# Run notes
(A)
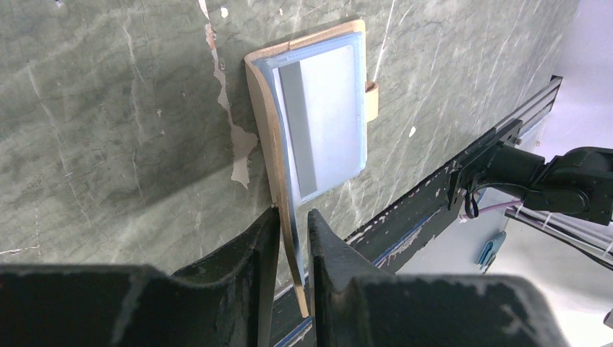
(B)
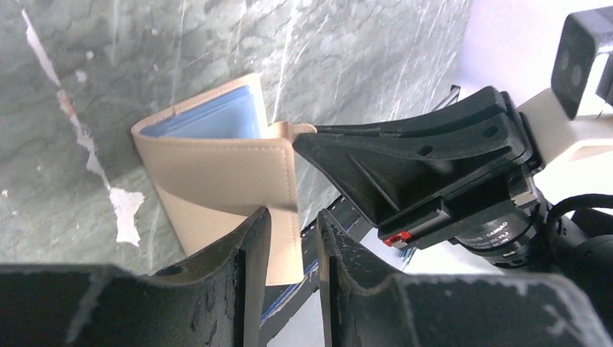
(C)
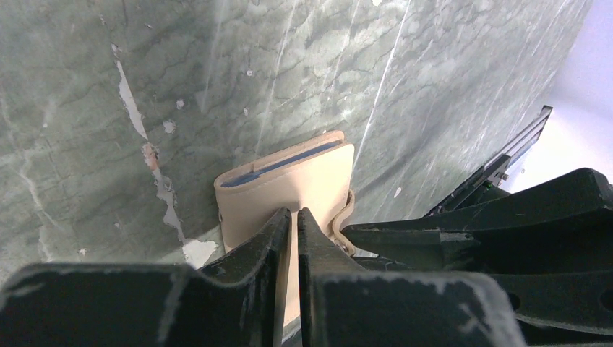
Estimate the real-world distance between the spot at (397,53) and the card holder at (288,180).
10.0 centimeters
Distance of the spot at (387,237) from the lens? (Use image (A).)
34.2 centimeters
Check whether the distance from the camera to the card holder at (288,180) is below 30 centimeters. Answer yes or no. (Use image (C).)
yes
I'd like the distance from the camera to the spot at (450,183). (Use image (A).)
40.3 centimeters
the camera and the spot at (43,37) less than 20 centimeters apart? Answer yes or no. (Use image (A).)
yes
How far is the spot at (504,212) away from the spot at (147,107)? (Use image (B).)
18.6 centimeters
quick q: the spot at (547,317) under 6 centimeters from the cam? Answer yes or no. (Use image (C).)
no
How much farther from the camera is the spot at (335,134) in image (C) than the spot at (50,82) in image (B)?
5.2 centimeters
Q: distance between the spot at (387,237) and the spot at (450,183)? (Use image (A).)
12.9 centimeters
